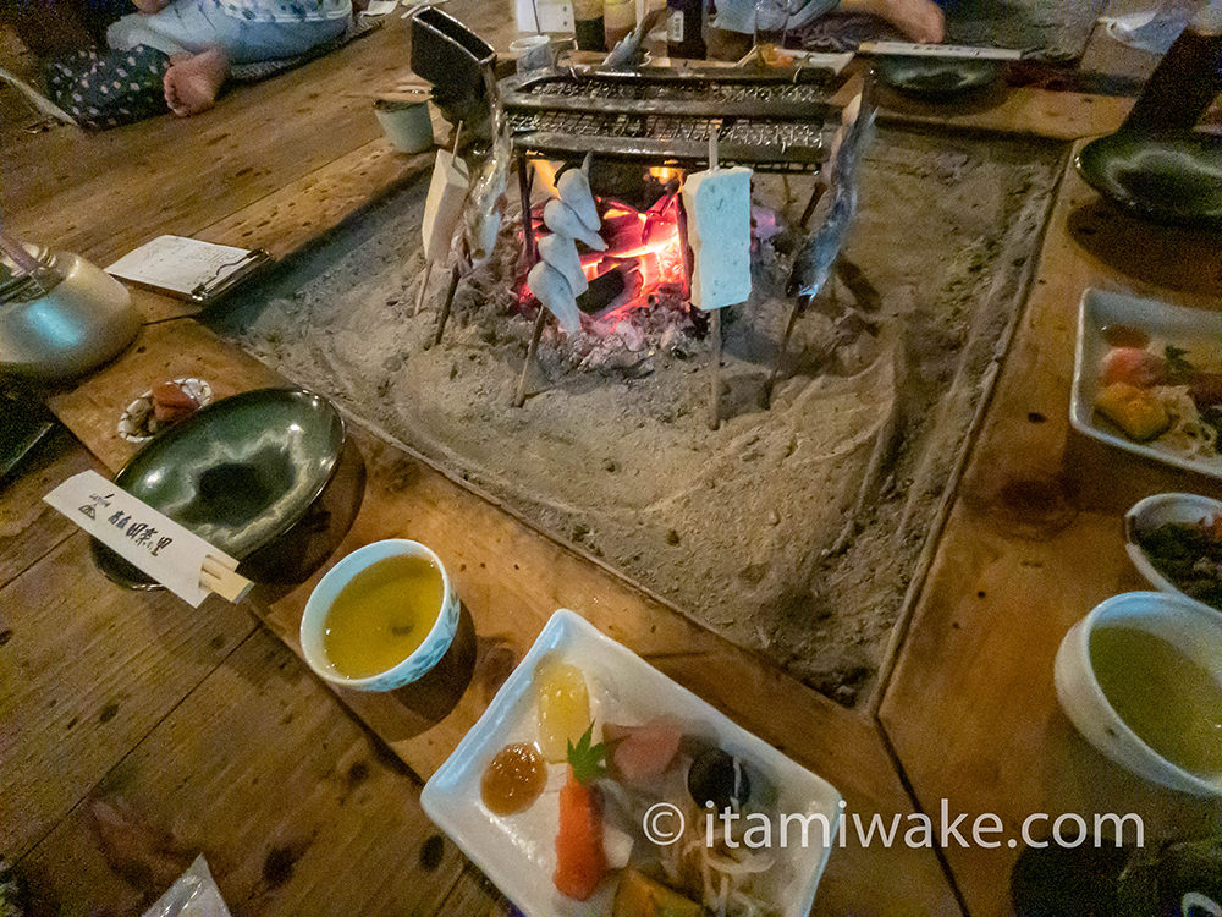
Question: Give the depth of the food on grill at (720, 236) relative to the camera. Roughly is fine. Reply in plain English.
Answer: I'd estimate 48 centimeters.

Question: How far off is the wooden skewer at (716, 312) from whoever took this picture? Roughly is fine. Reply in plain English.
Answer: The depth is 54 centimeters.

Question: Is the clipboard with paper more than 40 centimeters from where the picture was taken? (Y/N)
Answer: Y

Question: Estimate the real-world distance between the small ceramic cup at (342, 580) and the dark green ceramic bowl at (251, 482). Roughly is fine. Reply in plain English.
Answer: Somewhere around 13 centimeters.

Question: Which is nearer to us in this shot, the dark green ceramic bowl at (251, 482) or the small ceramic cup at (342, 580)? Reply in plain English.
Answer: The small ceramic cup is nearer the lens.

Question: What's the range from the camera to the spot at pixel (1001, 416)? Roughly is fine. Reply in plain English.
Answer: Its depth is about 44 centimeters.

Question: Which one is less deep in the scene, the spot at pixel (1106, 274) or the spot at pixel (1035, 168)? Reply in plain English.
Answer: The closer one is the spot at pixel (1106, 274).

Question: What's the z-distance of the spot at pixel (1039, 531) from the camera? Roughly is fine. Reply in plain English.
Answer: It's about 39 centimeters away.

